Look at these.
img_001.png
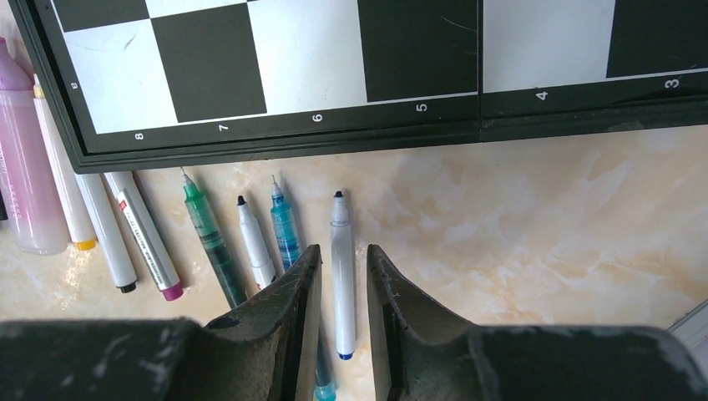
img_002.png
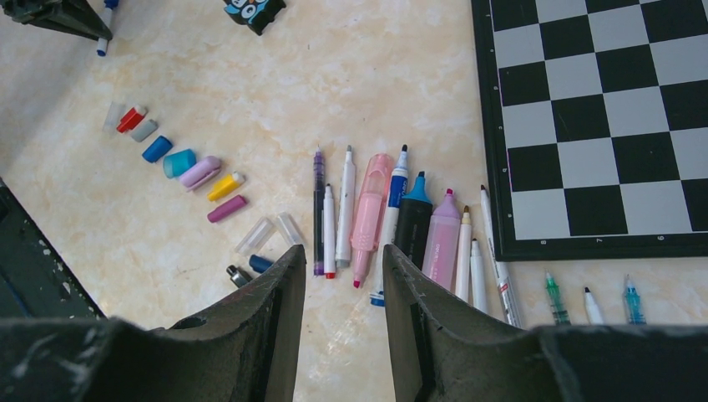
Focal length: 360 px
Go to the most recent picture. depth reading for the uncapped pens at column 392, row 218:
11.8 inches
